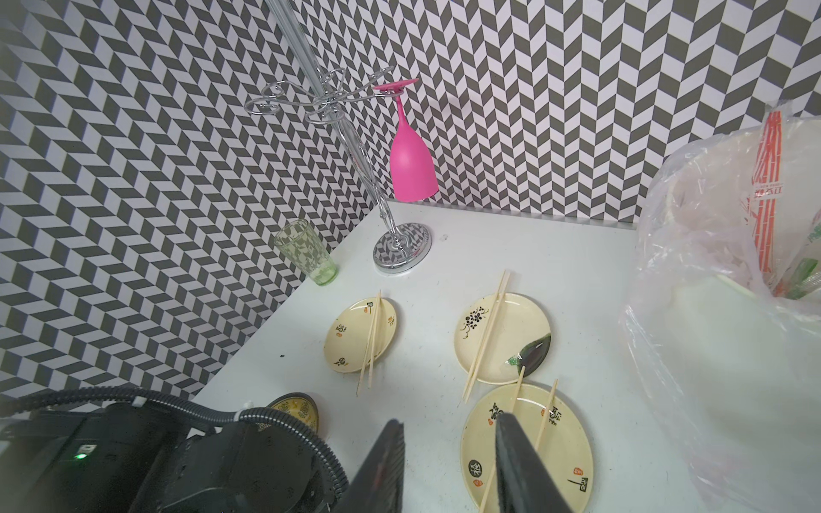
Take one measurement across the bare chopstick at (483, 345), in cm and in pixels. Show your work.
Physical span ~ 23.3 cm
Edges: (465, 400), (509, 272)
Apparent span = sqrt((509 - 465)**2 + (400 - 272)**2) = 135 px
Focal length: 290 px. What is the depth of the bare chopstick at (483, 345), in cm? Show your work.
Distance from the camera = focal length * physical span / apparent span = 290 * 23.3 / 135 = 50.1 cm
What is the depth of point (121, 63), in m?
0.485
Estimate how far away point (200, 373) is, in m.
0.656
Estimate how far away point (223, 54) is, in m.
0.589
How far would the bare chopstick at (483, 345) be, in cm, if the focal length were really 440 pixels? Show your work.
Distance from the camera = focal length * physical span / apparent span = 440 * 23.3 / 135 = 75.9 cm
